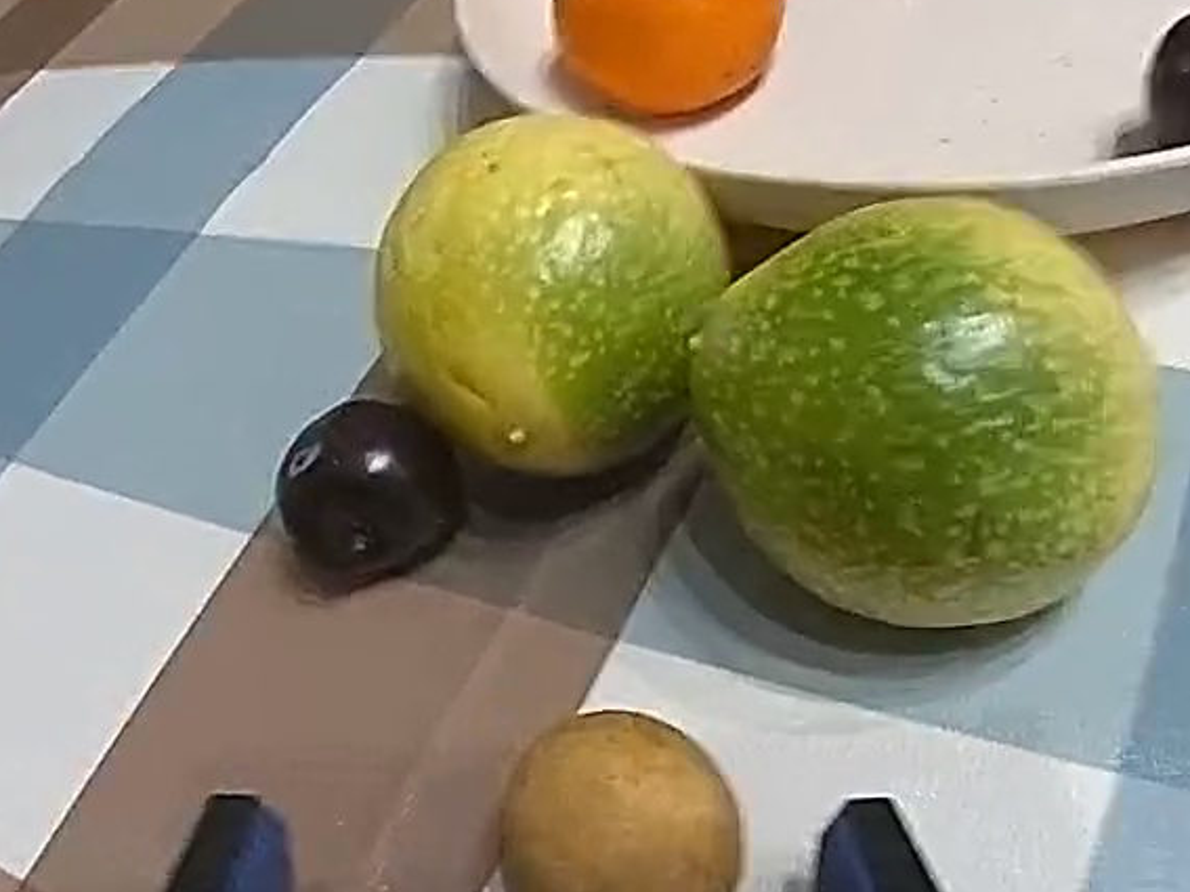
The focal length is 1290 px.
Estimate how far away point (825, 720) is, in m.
0.152
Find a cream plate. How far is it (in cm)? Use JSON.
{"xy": [981, 51], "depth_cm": 22.1}
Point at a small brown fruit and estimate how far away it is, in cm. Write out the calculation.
Pixel: (618, 827)
Edges: (502, 844), (741, 844)
Apparent size = 741 - 502 = 239 px
True size: about 2.5 cm
Distance = focal length * true size / apparent size = 1290 * 2.5 / 239 = 13.5 cm
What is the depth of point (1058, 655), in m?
0.147
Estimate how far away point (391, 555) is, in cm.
17.8
